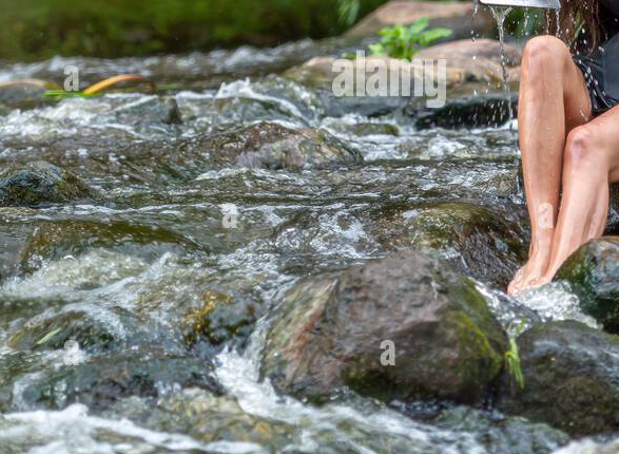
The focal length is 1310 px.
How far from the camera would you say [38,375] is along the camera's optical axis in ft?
10.9

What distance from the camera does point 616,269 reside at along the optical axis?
3355 millimetres

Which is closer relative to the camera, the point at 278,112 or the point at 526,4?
the point at 526,4

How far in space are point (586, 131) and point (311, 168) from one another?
165cm

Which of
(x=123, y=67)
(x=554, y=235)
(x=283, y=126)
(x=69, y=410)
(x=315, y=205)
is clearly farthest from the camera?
(x=123, y=67)

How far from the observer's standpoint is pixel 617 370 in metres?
2.99

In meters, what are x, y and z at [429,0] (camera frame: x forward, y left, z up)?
(9.37, -0.87, 1.64)

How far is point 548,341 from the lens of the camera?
308 centimetres

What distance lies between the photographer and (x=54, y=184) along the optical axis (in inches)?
186

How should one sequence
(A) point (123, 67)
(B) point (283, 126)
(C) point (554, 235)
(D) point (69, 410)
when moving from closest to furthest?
(D) point (69, 410)
(C) point (554, 235)
(B) point (283, 126)
(A) point (123, 67)

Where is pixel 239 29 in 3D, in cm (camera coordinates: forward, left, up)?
(1045, 56, 159)

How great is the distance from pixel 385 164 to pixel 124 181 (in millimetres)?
1041

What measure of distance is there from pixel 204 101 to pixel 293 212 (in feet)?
7.01

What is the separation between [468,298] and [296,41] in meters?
7.00

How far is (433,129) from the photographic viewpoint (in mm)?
6033

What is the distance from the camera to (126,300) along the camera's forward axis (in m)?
3.74

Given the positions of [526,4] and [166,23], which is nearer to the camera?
[526,4]

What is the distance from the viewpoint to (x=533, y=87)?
3.82 meters

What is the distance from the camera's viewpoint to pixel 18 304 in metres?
3.82

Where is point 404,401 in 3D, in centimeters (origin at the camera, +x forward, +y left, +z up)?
(308, -22, -41)

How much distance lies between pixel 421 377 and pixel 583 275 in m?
0.64

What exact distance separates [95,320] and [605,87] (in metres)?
1.71

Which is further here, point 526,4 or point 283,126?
point 283,126
